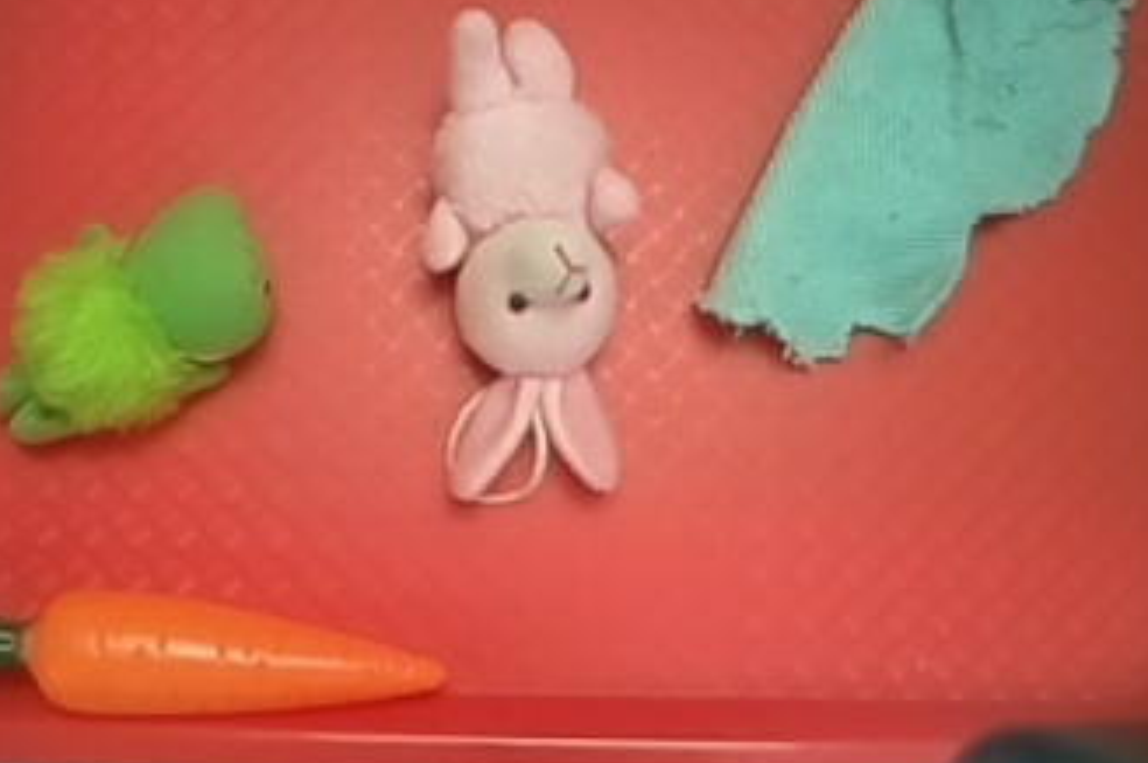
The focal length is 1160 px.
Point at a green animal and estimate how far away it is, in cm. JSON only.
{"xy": [134, 320], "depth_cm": 25.3}
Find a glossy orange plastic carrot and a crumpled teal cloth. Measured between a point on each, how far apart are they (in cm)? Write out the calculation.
Glossy orange plastic carrot: at (204, 652), depth ≈ 25.6 cm
Crumpled teal cloth: at (939, 96), depth ≈ 28.0 cm
Gap in the image plane ≈ 21.8 cm
Depth gap = 28.0 - 25.6 = 2.4 cm
Distance = √(gap in the image plane² + depth gap²) = √(21.8² + 2.4²) = 21.9 cm
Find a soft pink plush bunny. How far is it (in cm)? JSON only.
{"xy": [526, 250], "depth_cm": 25.1}
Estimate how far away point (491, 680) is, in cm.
28.1
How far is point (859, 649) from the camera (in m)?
0.284
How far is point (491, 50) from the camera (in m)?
0.254
